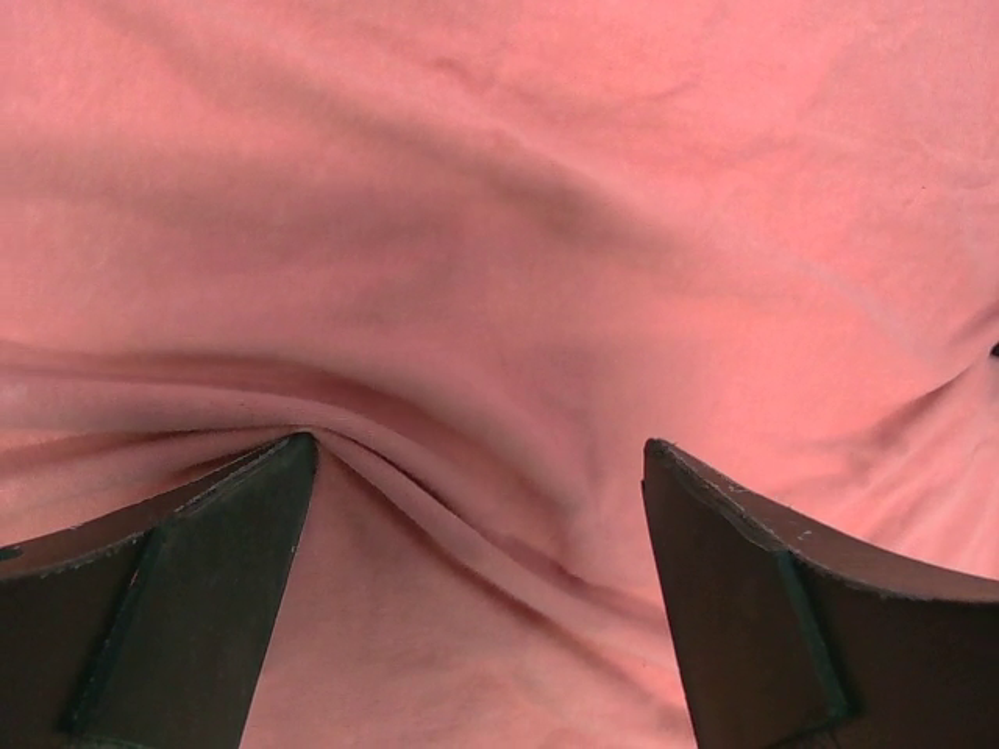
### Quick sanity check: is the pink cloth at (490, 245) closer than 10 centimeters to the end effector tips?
Yes

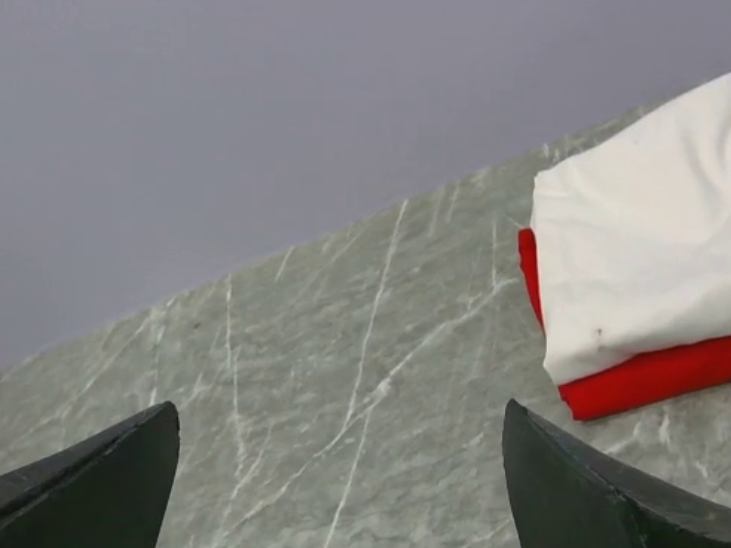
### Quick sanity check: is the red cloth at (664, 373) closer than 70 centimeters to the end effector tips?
Yes

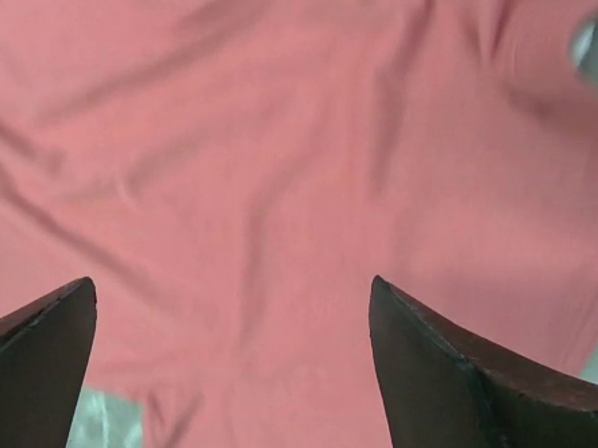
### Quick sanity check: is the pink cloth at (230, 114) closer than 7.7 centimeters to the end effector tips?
No

